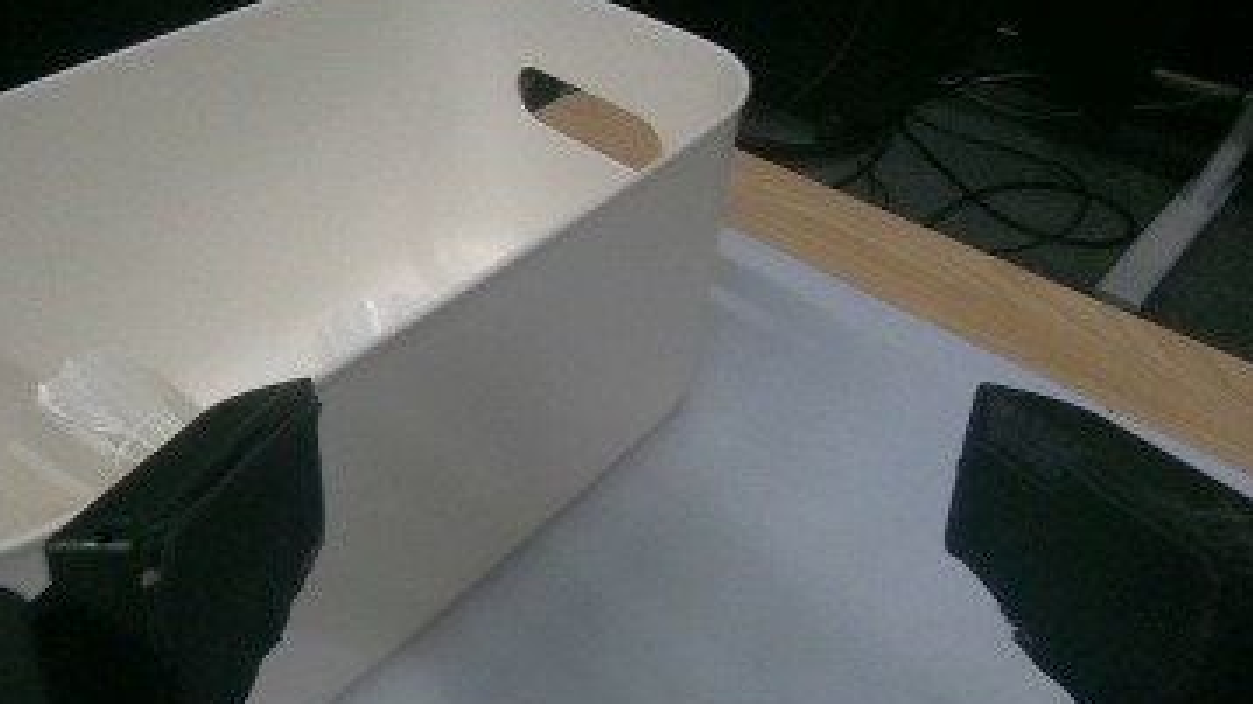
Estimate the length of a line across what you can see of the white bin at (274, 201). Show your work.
Actual span ≈ 23.1 cm
Edge pixels: (189, 32), (405, 638)
Span in the image = √((405 - 189)² + (638 - 32)²) = 643 px
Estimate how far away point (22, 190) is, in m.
0.261
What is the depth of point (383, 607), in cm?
23.5
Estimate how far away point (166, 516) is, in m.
0.063
